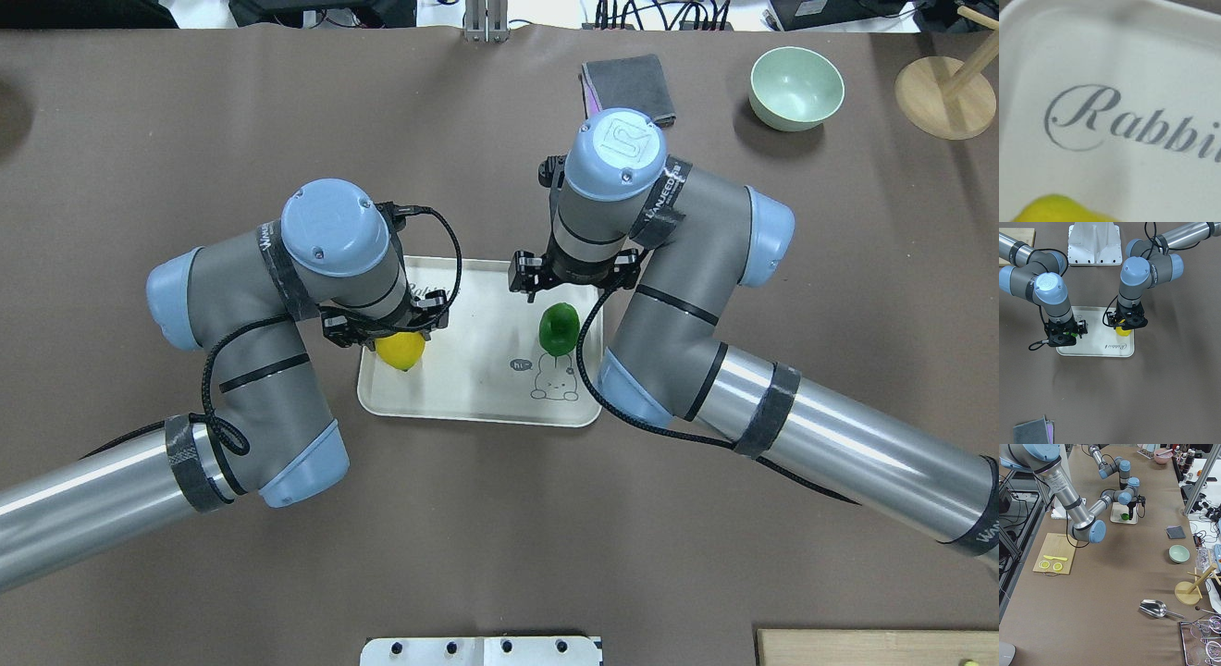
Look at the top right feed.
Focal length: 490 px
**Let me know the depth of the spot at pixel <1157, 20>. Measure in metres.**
Somewhere near 0.192 metres.

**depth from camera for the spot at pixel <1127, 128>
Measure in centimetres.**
Somewhere near 19.5 centimetres.

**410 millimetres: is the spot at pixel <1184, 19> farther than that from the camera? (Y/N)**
N.

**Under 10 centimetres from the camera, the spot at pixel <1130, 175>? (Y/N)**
N.

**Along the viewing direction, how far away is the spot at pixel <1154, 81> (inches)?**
Maybe 7.7 inches.

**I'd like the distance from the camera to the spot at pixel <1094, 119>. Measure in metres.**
Its depth is about 0.192 metres.

